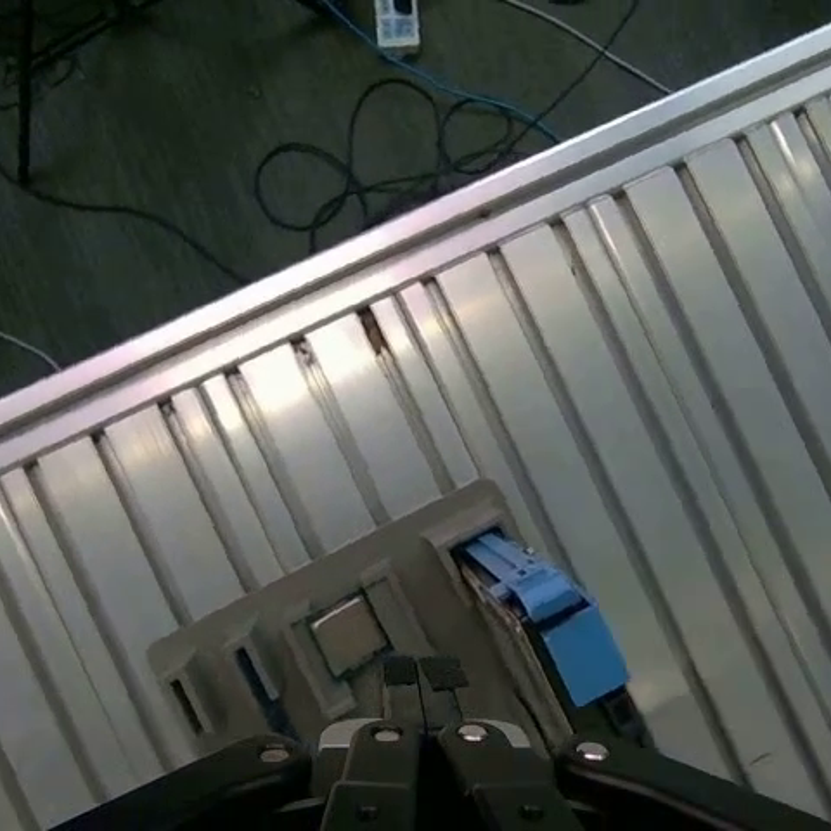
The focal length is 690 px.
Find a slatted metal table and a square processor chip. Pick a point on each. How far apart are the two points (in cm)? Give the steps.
Slatted metal table: at (653, 347), depth ~ 38.9 cm
Square processor chip: at (340, 637), depth ~ 35.6 cm
Gap in the image plane ~ 23.5 cm
Depth gap = 38.9 - 35.6 = 3.3 cm
Total distance = sqrt(gap in the image plane**2 + depth gap**2) = sqrt(23.5**2 + 3.3**2) = 23.7 cm
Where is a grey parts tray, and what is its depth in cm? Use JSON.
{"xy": [395, 572], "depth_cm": 36.7}
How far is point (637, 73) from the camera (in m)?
1.265
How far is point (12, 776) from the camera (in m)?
0.365
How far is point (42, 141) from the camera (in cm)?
121.1
